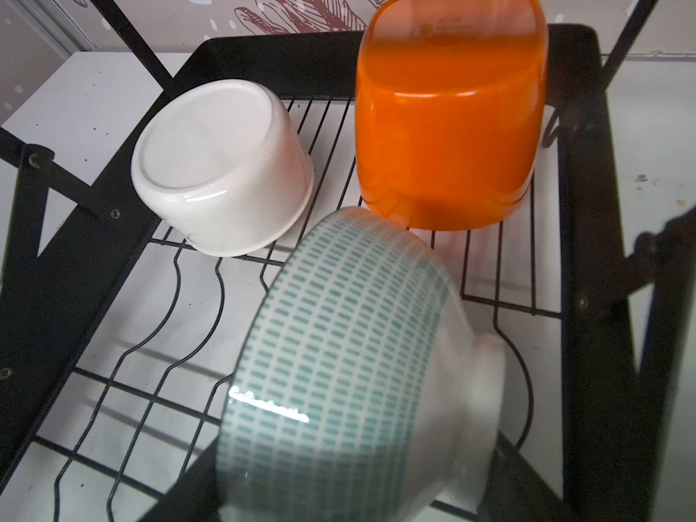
required lateral move for the white bowl at (221, 165) = left
required lateral move for the orange bowl at (450, 66) = right
fingers to the orange bowl at (450, 66) forward along the gripper's pointing direction (centimetres) = 8.4
the white bowl at (221, 165) up/down offset (gripper frame) (centimetres; positive means down) = -5.6
required vertical TCP shift to the orange bowl at (450, 66), wrist frame (centimetres; count down as positive) = -9.9
